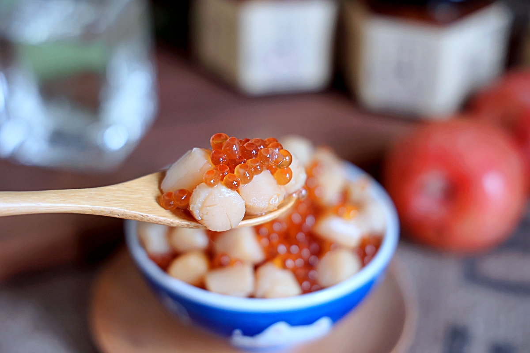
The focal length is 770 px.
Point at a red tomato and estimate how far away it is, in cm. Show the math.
Position in the image: (456, 185)
Opposite edges: (387, 156), (521, 212)
Apparent size = sqrt((521 - 387)^2 + (212 - 156)^2) = 145 px
True size: about 7.2 cm
Distance from the camera = focal length * true size / apparent size = 770 * 7.2 / 145 = 38.2 cm
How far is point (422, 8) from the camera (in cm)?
41.2
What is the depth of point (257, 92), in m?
0.47
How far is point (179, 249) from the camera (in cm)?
32.0
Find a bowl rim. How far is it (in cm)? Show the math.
Position in the image: (281, 302)
Opposite edges: (158, 284), (395, 244)
Apparent size = sqrt((395 - 158)^2 + (284 - 244)^2) = 240 px
True size: about 9.4 cm
Distance from the camera = focal length * true size / apparent size = 770 * 9.4 / 240 = 30.2 cm
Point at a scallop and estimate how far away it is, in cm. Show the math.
Position in the image: (329, 177)
Opposite edges: (326, 148), (333, 205)
Apparent size = sqrt((333 - 326)^2 + (205 - 148)^2) = 57 px
True size: about 2.6 cm
Distance from the camera = focal length * true size / apparent size = 770 * 2.6 / 57 = 35.1 cm
